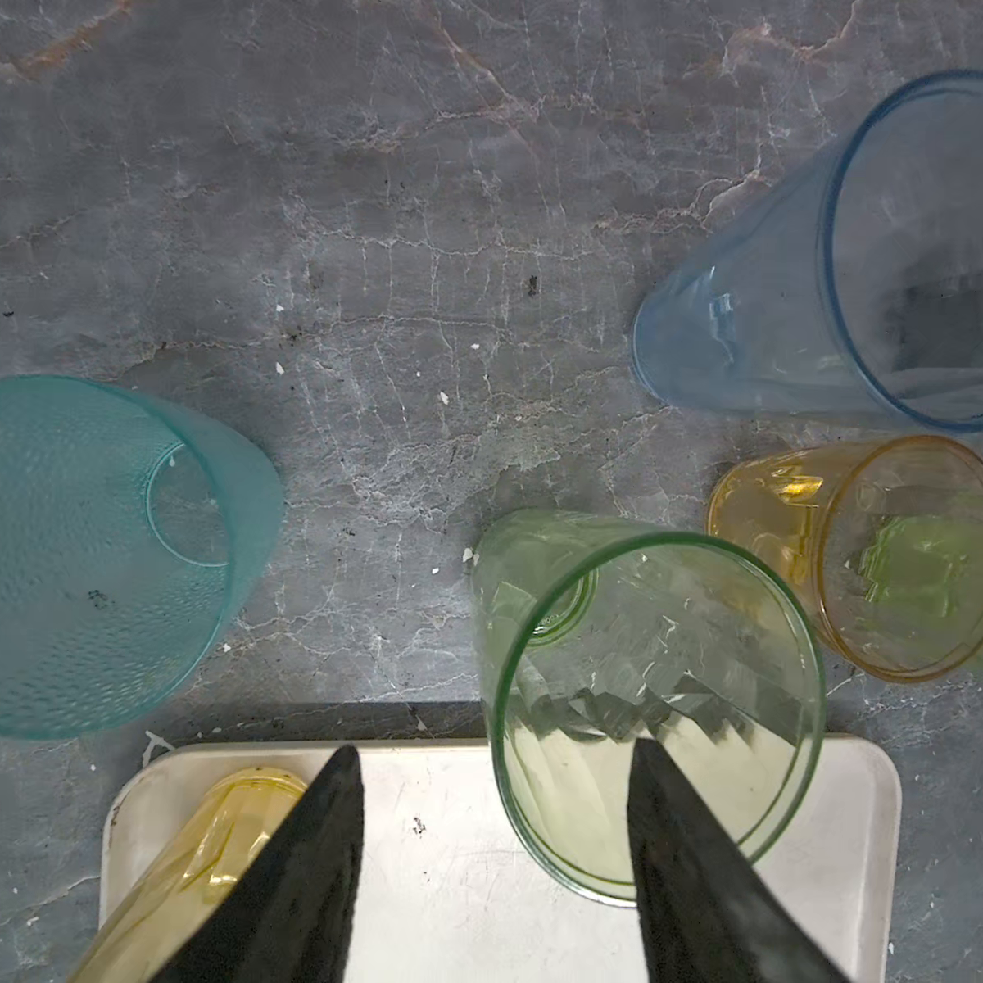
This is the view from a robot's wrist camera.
The forward offset of the tray at pixel 463,912 from the gripper's fingertips along the approach axis is eight centimetres.
Aiming the tool tip at the tray at pixel 463,912 without moving forward requires two centimetres to the left and twenty-one centimetres down.
